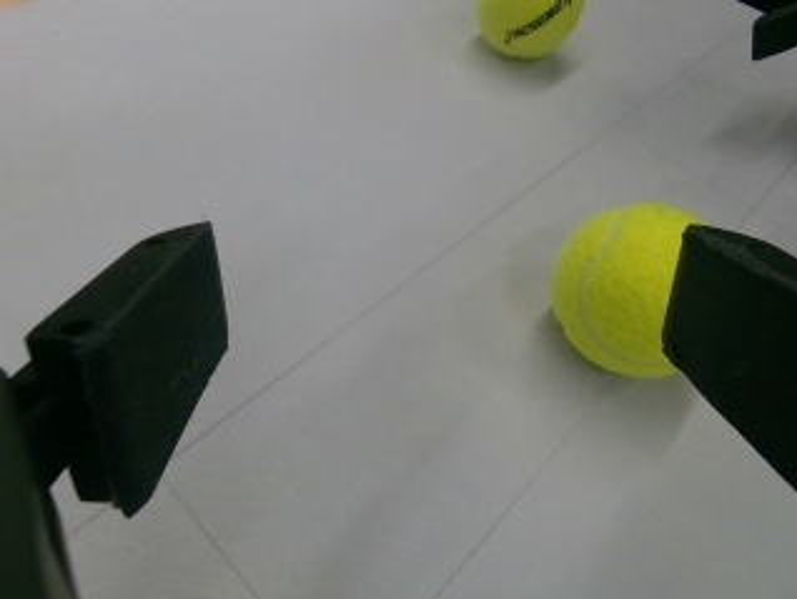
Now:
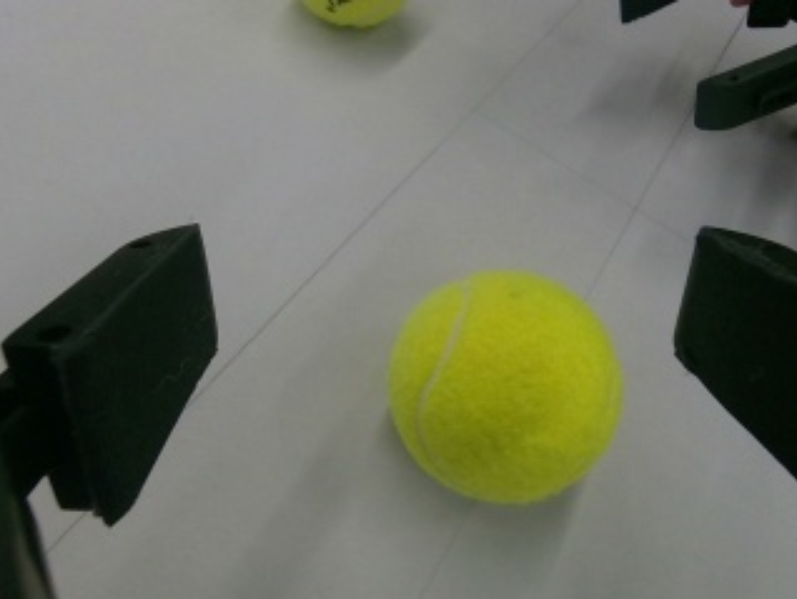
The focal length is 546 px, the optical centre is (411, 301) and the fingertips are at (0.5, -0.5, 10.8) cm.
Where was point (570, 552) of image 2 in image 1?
[686, 440]
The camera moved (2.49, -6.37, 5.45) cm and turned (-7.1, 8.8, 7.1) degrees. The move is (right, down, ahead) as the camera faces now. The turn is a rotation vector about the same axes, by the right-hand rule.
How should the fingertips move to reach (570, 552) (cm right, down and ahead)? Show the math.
In image 1: (686, 440)
Lens distortion: small
With the camera's turn undone = (686, 440) rotated by (7.1, -8.8, -7.1) degrees = (593, 337)
Parallax in y = 337 - 552 = -215 px
Pixels from centre = 337 - 301 = 36 px
Depth = (focal length · move down - pixels from centre · move ahead) / parallax = (546 · (-6.37) - 36 · 5.45) / (-215) = (-3478.02 - 196.2) / (-215) = -3674.22 / (-215) = 17.1 cm
Right of the camera = (x - centre x) · depth / focal length = (570 - 411) · 17.1 / 546 = 5.0 cm
Down from the camera = (y - centre y) · depth / focal length = (552 - 301) · 17.1 / 546 = 7.9 cm
From the fingertips = (right, down, depth) - fingertips = (5.0, 7.9, 17.1) - (0.5, -0.5, 10.8) = (4.5, 8.4, 6.3) cm
Between the fingers? no
